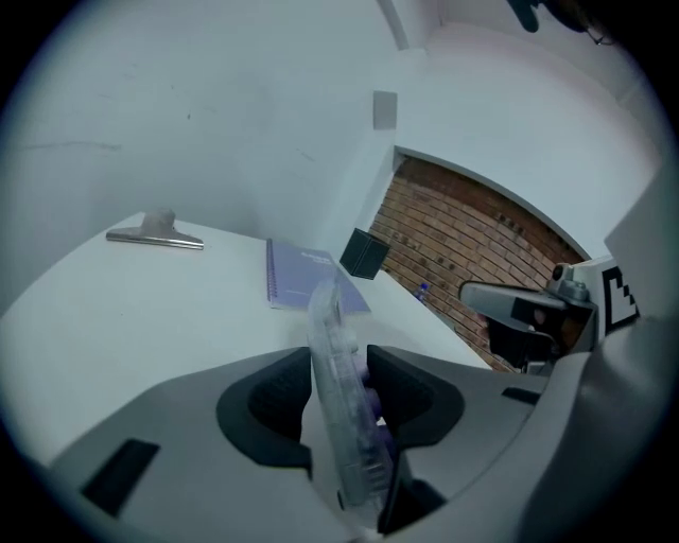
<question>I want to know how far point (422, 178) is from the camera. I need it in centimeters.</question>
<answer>100.4 cm, roughly.</answer>
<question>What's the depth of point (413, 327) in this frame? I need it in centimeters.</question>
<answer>About 35.2 cm.</answer>
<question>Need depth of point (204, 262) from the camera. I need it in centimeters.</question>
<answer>I'd say 22.5 cm.</answer>
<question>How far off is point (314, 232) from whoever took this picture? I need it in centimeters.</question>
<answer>That's 100.2 cm.</answer>
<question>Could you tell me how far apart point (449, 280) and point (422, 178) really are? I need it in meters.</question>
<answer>0.760 m or so.</answer>
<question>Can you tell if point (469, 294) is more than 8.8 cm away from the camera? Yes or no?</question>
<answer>Yes.</answer>
